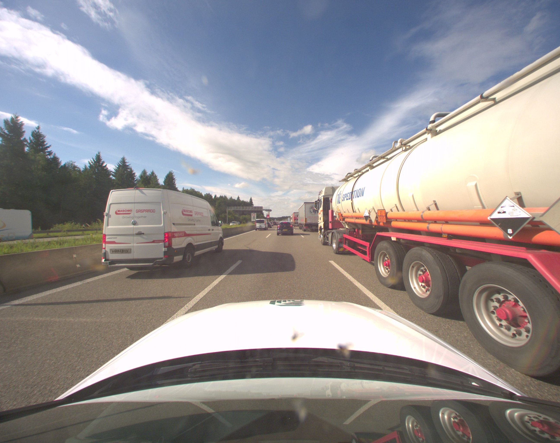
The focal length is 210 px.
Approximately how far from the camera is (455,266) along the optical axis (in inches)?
121

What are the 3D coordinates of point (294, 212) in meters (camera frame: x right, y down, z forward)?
(2.77, -2.11, 57.29)

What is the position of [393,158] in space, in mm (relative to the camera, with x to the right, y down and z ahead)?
(2724, -1512, 5225)

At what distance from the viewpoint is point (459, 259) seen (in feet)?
10.9

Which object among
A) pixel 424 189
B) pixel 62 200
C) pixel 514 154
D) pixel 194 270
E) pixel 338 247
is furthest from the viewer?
pixel 62 200

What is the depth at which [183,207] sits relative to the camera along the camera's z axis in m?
6.98

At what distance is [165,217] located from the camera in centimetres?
587

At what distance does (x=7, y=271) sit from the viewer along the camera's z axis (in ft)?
16.5

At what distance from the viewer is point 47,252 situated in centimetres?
595

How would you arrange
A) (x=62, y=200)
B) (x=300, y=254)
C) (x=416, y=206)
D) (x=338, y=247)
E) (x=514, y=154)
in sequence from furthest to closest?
(x=62, y=200), (x=300, y=254), (x=338, y=247), (x=416, y=206), (x=514, y=154)

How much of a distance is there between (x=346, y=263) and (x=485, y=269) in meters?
5.15

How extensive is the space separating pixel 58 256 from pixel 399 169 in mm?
9530

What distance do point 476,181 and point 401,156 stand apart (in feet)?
7.72

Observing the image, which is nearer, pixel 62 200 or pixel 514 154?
pixel 514 154

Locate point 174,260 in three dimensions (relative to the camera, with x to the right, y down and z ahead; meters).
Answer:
(-3.17, 1.16, 6.07)

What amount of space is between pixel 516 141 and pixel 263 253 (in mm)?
8799

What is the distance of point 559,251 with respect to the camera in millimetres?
1951

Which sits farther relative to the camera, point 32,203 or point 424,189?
point 32,203

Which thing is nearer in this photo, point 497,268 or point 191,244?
point 497,268

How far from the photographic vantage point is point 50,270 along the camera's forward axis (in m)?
5.87

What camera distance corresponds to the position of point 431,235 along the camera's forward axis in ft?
13.0

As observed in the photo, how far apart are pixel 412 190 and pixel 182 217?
6404mm

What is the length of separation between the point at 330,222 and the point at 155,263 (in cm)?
777
